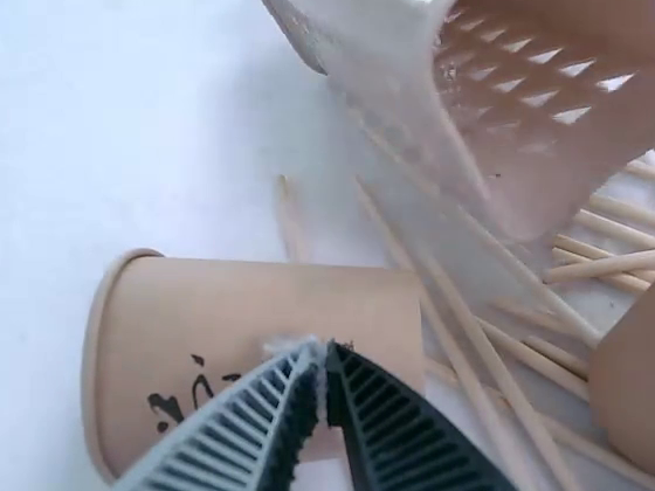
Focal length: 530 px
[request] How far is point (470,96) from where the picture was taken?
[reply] 20.0 cm.
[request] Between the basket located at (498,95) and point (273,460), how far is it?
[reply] 15.5 cm.
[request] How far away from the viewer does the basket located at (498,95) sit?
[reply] 19.5 cm.
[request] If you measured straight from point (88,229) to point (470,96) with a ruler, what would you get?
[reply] 15.6 cm.
